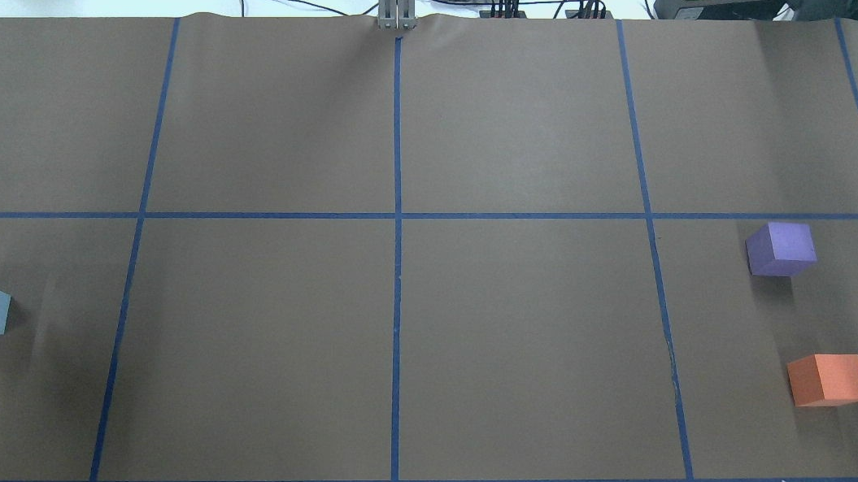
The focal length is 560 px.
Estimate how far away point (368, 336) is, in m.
0.829
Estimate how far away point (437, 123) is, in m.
0.970
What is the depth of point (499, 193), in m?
0.920
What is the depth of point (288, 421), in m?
0.789
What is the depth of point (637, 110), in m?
0.978
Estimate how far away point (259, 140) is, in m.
0.944
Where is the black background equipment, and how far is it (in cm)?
(805, 6), 114.3 cm
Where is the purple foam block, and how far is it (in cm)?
(777, 249), 82.2 cm
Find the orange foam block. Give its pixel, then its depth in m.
(816, 380), 0.754 m
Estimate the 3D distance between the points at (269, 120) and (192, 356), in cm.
41.9
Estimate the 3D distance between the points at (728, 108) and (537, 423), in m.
0.652
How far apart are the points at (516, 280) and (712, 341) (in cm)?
29.9
